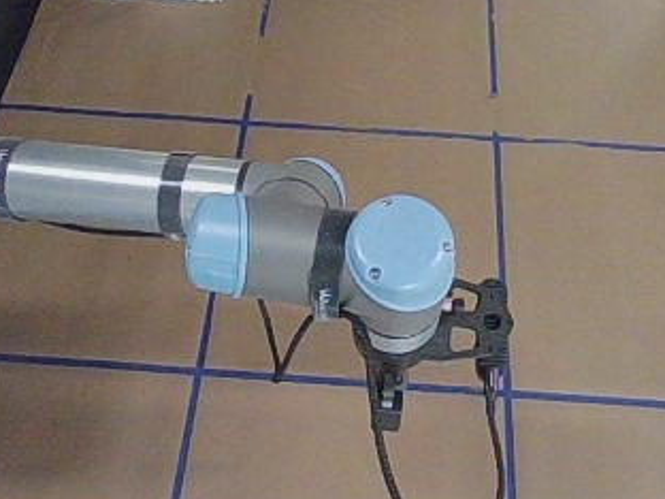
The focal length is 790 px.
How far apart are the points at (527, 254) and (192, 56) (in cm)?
64.0
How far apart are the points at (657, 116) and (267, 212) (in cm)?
89.5
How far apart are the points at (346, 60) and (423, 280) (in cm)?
83.9
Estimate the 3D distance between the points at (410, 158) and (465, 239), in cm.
15.9
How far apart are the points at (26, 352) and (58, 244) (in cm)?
16.2
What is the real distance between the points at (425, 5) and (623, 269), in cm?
57.4
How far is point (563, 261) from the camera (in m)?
1.118
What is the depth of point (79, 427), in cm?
98.0
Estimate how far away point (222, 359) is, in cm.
103.0
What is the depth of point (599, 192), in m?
1.182
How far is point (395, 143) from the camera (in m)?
1.231
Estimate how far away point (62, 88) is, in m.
1.295
